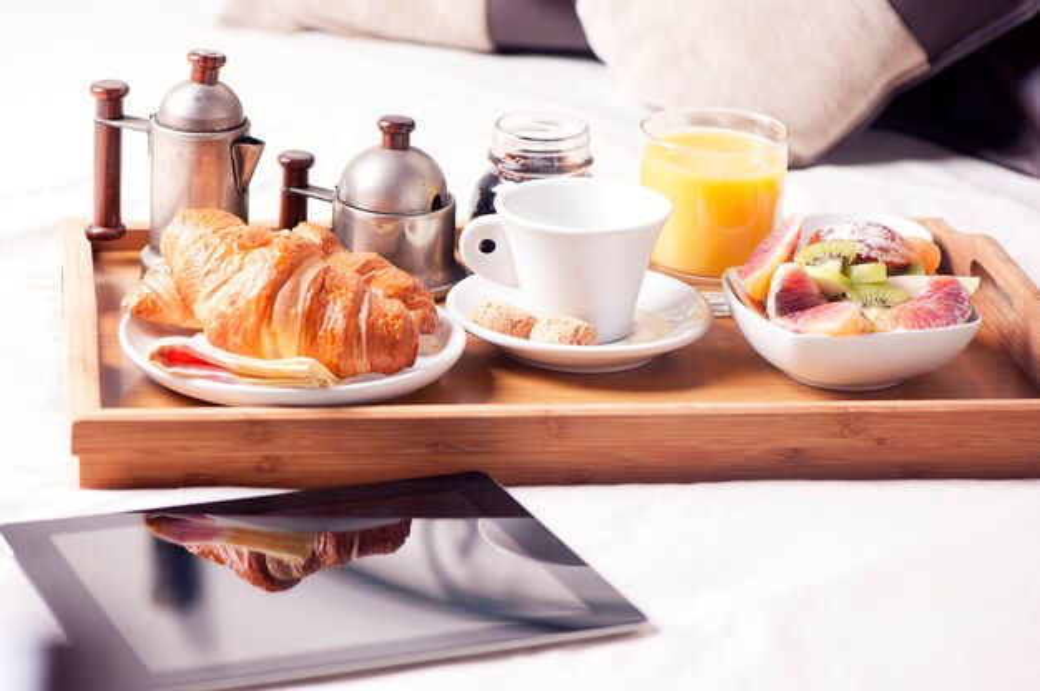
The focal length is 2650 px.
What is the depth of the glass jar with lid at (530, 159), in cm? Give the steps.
Edge pixels: (470, 201), (591, 153)
Actual span ≈ 8.0 cm
Span in pixels = √((591 − 470)² + (201 − 153)²) = 130 px
Distance from the camera = focal length × actual span / span in pixels = 2650 × 8.0 / 130 = 163.1 cm
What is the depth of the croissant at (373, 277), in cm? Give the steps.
Edge pixels: (300, 223), (436, 328)
Actual span ≈ 9.5 cm
Span in pixels = √((436 − 300)² + (328 − 223)²) = 172 px
Distance from the camera = focal length × actual span / span in pixels = 2650 × 9.5 / 172 = 146.4 cm
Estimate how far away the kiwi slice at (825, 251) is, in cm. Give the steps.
Edge pixels: (795, 254), (856, 252)
Actual span ≈ 3.4 cm
Span in pixels = √((856 − 795)² + (254 − 252)²) = 61 px
Distance from the camera = focal length × actual span / span in pixels = 2650 × 3.4 / 61 = 147.7 cm
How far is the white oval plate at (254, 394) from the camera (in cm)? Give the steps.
Edge pixels: (121, 348), (466, 346)
Actual span ≈ 18.1 cm
Span in pixels = √((466 − 121)² + (348 − 346)²) = 345 px
Distance from the camera = focal length × actual span / span in pixels = 2650 × 18.1 / 345 = 139.0 cm
